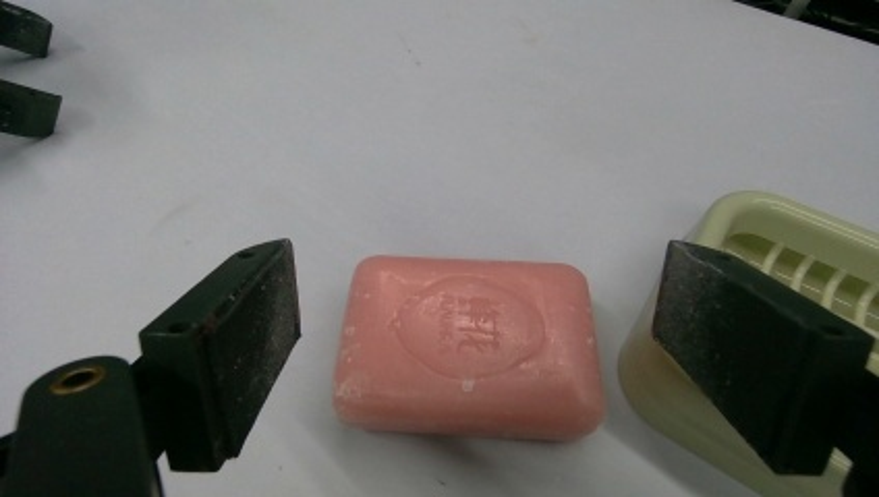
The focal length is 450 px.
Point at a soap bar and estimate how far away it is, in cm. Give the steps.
Location: (467, 357)
Endpoints: (340, 341), (595, 353)
Size in the image = √((595 − 340)² + (353 − 341)²) = 255 px
Real size ≈ 7.4 cm
Distance = focal length × real size ÷ size in the image = 450 × 7.4 ÷ 255 = 13.1 cm
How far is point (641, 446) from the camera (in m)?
0.141
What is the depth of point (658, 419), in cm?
13.9
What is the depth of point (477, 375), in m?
0.125
